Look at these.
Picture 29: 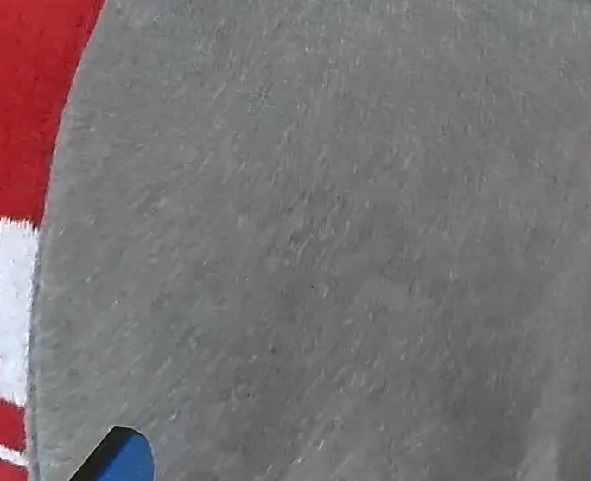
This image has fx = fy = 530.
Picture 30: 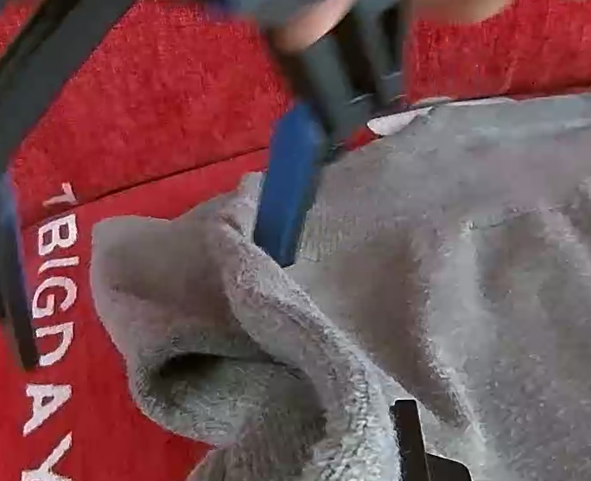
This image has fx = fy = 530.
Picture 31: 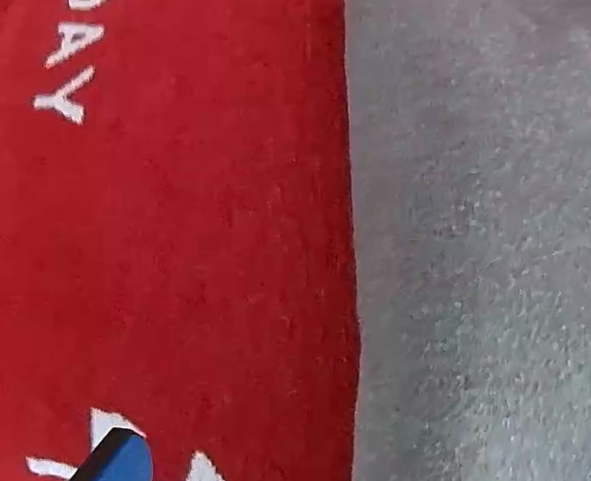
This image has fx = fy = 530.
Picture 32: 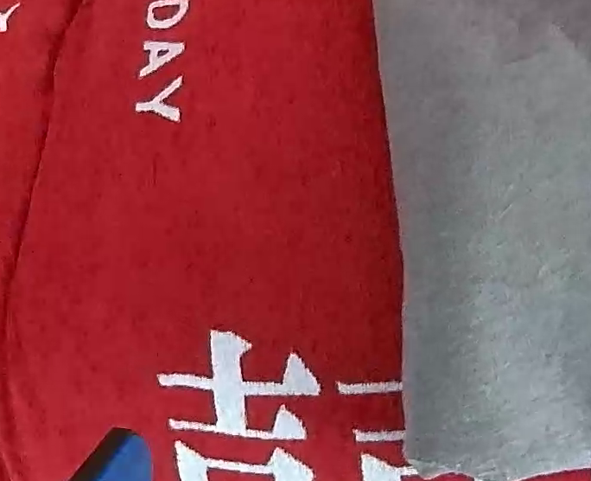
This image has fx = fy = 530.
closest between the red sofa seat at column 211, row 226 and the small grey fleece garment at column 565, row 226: The small grey fleece garment
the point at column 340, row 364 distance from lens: 286 mm
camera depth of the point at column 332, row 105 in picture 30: 135 mm
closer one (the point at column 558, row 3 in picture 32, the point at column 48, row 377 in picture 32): The point at column 558, row 3 in picture 32
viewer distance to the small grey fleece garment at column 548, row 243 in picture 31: 160 mm
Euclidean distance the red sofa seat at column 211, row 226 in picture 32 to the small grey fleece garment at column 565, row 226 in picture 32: 199 mm
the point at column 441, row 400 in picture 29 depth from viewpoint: 133 mm
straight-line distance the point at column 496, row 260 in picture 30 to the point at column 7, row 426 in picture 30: 272 mm
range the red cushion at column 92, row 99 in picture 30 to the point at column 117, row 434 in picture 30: 187 mm
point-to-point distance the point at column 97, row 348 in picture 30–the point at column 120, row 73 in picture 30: 153 mm
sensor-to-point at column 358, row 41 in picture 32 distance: 330 mm
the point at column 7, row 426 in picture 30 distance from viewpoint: 258 mm
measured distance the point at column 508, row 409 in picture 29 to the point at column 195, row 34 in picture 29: 144 mm
